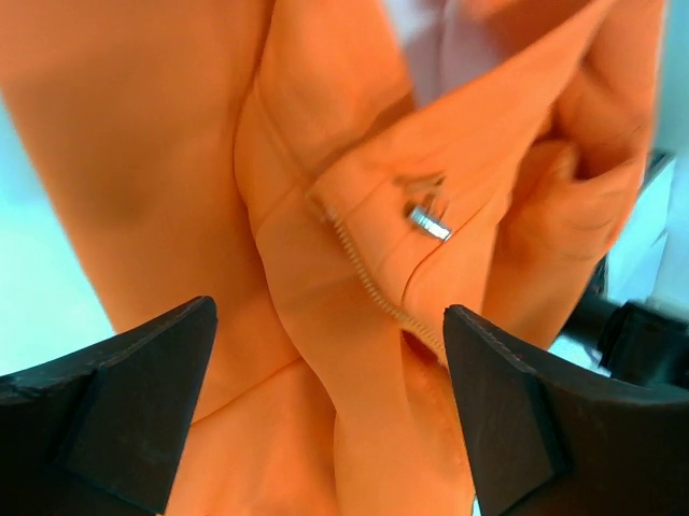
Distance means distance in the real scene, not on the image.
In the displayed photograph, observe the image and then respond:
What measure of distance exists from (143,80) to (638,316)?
47.8 centimetres

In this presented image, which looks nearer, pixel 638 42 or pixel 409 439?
pixel 409 439

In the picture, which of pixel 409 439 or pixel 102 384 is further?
pixel 409 439

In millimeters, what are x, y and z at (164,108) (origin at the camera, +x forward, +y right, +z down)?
(173, -74, -63)

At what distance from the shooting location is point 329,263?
193 mm

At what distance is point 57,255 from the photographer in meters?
0.179

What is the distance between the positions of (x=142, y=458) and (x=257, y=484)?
18.1 cm

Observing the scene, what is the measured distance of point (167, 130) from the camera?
176 millimetres

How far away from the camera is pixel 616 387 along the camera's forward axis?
74mm

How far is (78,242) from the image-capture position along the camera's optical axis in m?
0.173

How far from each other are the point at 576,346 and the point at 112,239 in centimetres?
59.3

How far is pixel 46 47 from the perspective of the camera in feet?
0.477

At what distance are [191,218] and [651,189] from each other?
635 mm

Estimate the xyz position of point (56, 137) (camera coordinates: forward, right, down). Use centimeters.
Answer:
(15.6, -10.7, -4.7)

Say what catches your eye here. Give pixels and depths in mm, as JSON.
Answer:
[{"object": "silver stud", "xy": [429, 223], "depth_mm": 187}]

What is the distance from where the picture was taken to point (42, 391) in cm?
6.8

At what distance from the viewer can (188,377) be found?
127mm

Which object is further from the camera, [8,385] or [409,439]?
[409,439]
